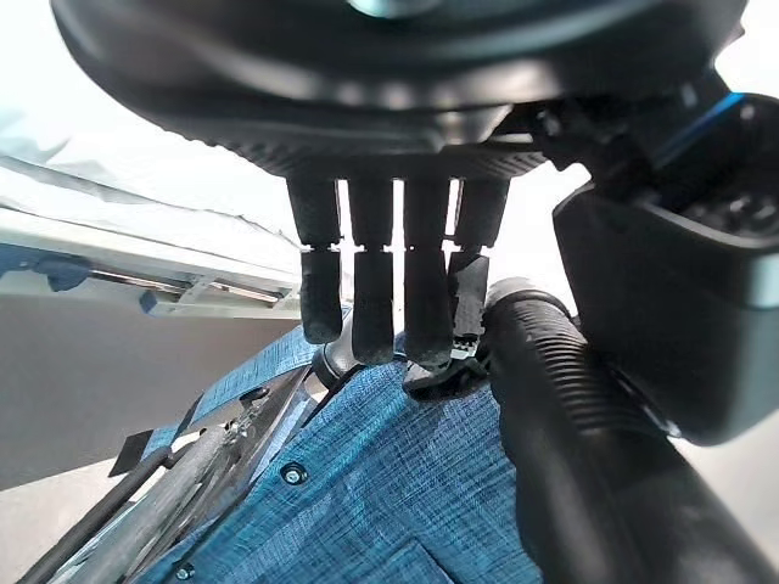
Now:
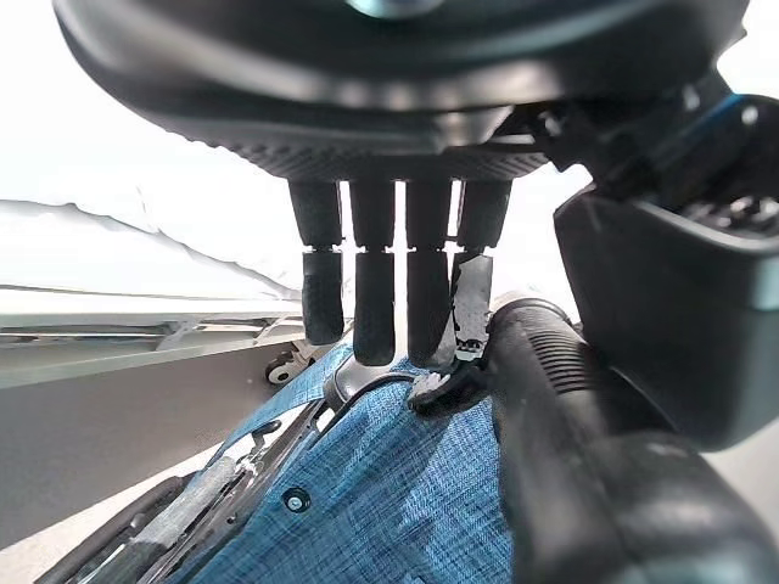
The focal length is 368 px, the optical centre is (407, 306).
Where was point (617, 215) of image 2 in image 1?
on the gripper
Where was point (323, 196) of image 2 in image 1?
on the gripper
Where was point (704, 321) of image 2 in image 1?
on the gripper
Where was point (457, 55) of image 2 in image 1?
on the gripper
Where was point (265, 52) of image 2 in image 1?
on the gripper
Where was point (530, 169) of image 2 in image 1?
on the gripper
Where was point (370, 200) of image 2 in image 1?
on the gripper
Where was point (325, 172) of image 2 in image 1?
on the gripper
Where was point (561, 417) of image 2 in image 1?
on the gripper
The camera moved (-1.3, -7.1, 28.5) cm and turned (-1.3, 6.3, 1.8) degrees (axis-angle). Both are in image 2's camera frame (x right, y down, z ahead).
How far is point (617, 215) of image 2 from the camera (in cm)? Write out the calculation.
Same point in image 1: it moves with the camera, so can't triangulate
Depth ≈ 6.2 cm
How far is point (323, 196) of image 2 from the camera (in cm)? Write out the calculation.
Same point in image 1: it moves with the camera, so can't triangulate
Depth ≈ 11.1 cm
